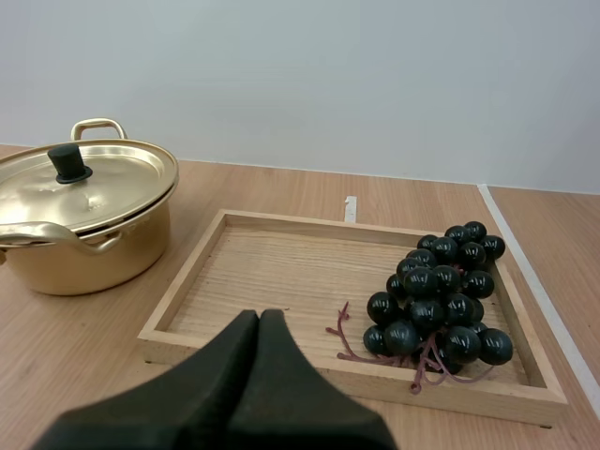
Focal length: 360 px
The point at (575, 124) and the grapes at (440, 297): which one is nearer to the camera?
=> the grapes at (440, 297)
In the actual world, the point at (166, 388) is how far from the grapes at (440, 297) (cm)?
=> ~20.4 centimeters
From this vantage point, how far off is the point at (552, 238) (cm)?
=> ~37.1 centimeters
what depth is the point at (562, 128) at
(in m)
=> ~0.411 meters
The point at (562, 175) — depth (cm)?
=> ~44.2 centimeters
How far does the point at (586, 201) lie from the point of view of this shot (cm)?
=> ~43.6 centimeters
